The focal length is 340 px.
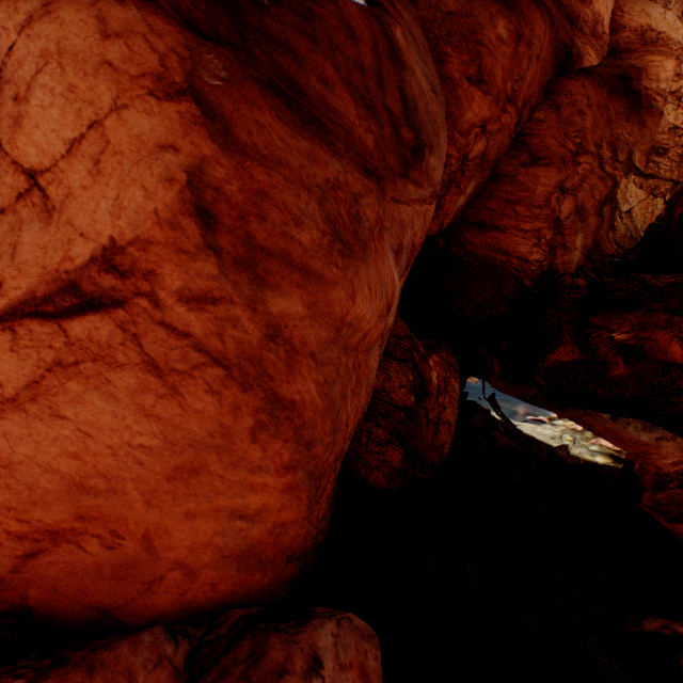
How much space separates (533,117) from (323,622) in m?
20.1

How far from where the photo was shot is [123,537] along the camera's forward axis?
20.8 ft

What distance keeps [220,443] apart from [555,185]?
57.5 ft

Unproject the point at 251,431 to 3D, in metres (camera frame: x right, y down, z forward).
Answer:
(-1.78, 1.78, 6.75)

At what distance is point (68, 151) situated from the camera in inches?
243

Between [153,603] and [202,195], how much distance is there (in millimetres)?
7736

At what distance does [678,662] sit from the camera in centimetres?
958

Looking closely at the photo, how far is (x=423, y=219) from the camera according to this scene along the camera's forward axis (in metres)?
11.2

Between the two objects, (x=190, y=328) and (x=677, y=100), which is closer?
(x=190, y=328)

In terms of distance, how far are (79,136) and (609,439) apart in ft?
65.9

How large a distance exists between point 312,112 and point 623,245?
17.7 m

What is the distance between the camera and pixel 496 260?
16656 millimetres

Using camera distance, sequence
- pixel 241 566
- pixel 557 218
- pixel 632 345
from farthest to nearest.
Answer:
pixel 557 218, pixel 632 345, pixel 241 566

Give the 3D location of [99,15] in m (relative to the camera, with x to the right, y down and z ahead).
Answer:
(-4.49, -6.05, 6.34)

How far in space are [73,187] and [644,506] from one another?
20.9m

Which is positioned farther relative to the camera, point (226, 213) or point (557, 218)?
point (557, 218)

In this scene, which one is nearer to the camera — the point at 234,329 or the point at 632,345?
the point at 234,329

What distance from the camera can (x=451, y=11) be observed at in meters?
13.5

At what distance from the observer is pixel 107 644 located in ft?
19.8

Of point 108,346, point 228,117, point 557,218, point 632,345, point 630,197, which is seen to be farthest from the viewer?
point 630,197

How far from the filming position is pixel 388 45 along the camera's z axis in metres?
9.02

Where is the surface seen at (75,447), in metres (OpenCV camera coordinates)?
(-4.60, 1.84, 5.90)

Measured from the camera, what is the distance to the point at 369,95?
8953mm
